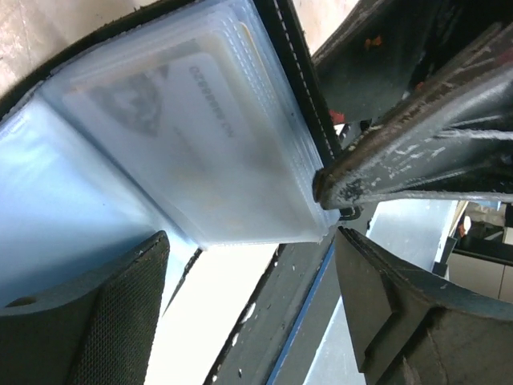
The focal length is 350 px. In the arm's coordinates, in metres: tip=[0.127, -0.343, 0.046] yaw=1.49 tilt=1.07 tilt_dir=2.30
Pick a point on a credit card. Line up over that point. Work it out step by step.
Credit card: at (175, 119)
Spot straight below the gripper: (255, 237)
Error right in the picture ≈ -0.043 m
Error up in the picture ≈ 0.049 m
Picture right, in the arm's axes = (cos(yaw), sin(yaw)) = (cos(1.49), sin(1.49)) = (0.081, 0.997)
Picture up, in the arm's axes = (-sin(yaw), cos(yaw)) = (-0.997, 0.081)
Move = error right · picture right + error up · picture up = -0.043 · (0.081, 0.997) + 0.049 · (-0.997, 0.081) = (-0.052, -0.039) m
Target = tip + move = (0.127, -0.343) + (-0.052, -0.039) = (0.075, -0.382) m
Distance to move = √((-0.052)² + (-0.039)²) = 0.065 m
Lined up already (within 0.02 m)? 0.065 ≥ 0.02, so no
